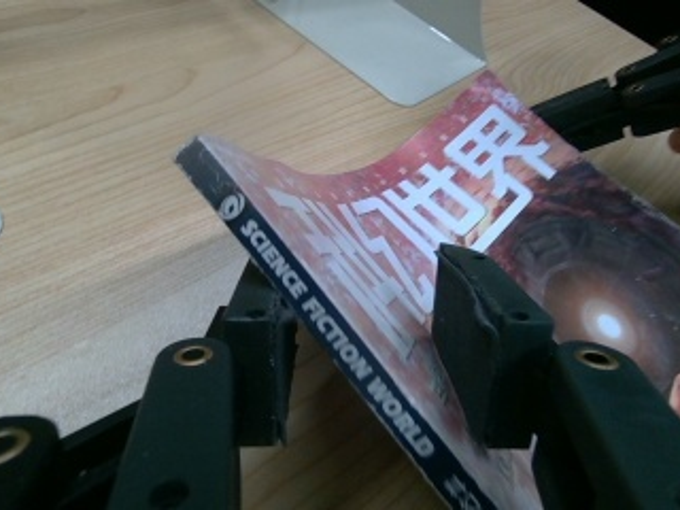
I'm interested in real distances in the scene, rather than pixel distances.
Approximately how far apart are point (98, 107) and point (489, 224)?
0.16 meters

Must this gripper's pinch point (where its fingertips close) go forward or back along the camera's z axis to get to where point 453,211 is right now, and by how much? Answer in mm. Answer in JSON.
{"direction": "forward", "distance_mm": 62}

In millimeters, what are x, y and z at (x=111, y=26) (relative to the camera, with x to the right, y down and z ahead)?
(-104, -104, 204)

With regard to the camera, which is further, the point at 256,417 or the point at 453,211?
the point at 453,211

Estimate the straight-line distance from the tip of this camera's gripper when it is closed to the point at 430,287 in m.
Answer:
0.04

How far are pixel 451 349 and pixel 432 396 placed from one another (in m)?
0.01

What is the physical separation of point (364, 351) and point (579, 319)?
0.391ft

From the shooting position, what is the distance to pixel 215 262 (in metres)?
0.15

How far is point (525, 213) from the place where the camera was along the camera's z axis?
0.603 ft

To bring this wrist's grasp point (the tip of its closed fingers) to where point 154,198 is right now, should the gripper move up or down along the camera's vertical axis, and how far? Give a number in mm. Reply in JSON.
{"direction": "up", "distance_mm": 27}

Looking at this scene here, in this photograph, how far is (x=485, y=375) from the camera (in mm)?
78

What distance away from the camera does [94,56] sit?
7.42 inches

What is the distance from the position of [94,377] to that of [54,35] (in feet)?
0.51

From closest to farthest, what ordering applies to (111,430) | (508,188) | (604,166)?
(111,430)
(508,188)
(604,166)

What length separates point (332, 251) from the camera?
0.304 ft

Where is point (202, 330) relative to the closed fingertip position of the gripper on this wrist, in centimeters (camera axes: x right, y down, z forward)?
(-4.4, 1.4, 1.8)

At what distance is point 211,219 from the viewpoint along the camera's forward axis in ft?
0.51

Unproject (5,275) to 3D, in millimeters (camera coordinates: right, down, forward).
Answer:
(-94, 6, 125)

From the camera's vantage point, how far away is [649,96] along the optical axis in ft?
0.60

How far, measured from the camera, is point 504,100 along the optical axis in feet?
0.66

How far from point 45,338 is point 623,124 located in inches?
8.81

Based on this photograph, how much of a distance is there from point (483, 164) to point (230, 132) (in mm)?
103

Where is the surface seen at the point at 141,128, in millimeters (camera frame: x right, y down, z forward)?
(-75, -48, 172)

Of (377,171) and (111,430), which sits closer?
(111,430)

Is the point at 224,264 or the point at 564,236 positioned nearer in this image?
the point at 224,264

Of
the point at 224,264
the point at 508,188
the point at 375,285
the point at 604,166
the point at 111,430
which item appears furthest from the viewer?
the point at 604,166

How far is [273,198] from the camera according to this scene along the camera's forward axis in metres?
0.09
